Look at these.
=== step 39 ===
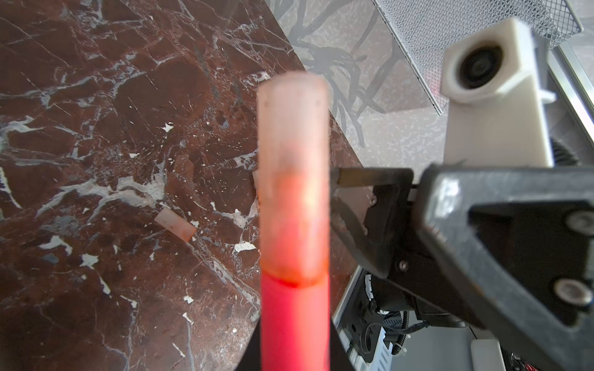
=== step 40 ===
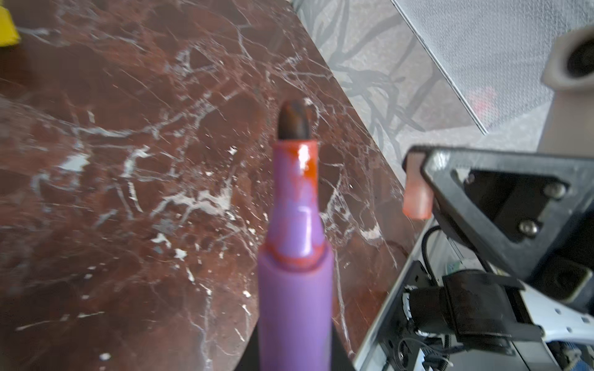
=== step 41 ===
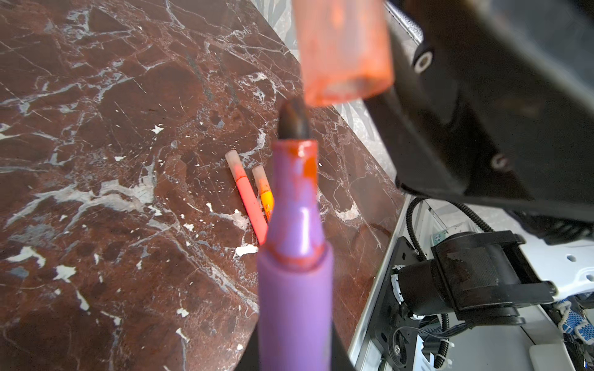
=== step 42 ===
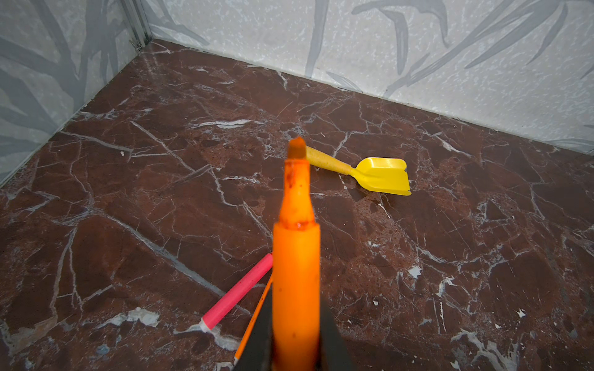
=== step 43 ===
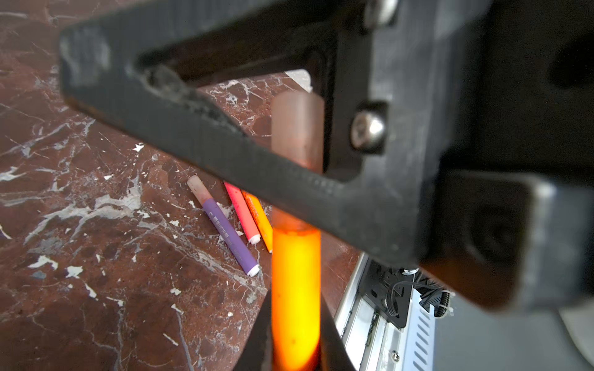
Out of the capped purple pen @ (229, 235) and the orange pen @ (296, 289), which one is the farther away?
The capped purple pen

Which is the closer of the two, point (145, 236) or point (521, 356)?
Point (145, 236)

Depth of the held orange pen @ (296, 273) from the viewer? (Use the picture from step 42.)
6.1 cm

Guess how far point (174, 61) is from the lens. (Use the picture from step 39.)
28.5 cm

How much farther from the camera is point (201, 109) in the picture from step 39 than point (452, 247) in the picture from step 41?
4.0 cm

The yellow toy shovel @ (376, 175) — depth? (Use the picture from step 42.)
35.2 cm

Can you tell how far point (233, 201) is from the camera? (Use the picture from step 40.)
26.8 cm

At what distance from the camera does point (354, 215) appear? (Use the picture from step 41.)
35.6 cm

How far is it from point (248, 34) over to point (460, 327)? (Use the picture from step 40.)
58.7 cm

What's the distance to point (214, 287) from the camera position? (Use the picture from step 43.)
21.3 cm

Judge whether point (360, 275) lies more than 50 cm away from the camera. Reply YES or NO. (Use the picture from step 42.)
NO

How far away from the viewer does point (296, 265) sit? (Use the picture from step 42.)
6.1 cm

